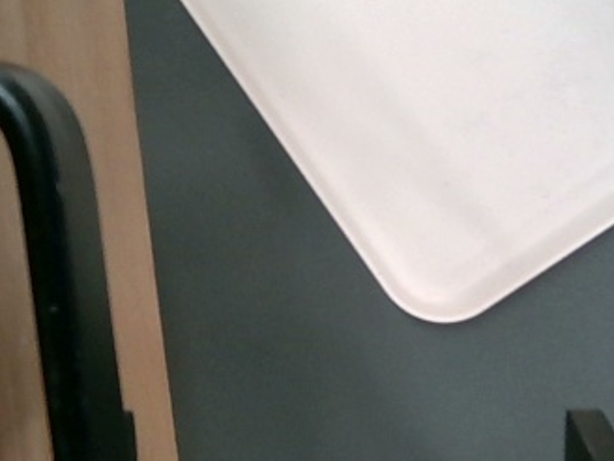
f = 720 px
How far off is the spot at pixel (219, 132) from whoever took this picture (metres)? Approximately 0.386 metres.
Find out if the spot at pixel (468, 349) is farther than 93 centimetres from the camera No.
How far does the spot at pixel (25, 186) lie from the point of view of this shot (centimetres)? Roughly 11.4 centimetres from the viewpoint.
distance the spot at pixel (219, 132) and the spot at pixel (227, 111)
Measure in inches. Roughly 0.5 inches.
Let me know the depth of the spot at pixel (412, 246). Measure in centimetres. It's about 37.2 centimetres away.
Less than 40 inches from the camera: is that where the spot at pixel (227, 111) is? Yes.
